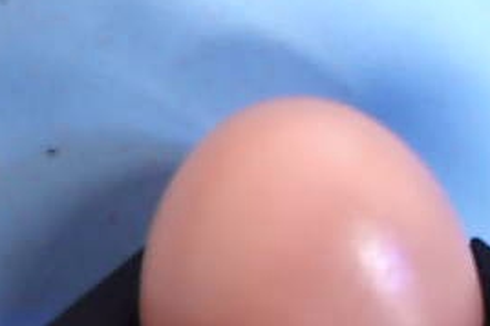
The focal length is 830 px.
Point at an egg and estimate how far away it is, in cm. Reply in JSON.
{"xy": [313, 301], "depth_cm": 8.7}
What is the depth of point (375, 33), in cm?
14.8
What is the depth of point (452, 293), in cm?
9.5
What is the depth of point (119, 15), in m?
0.138
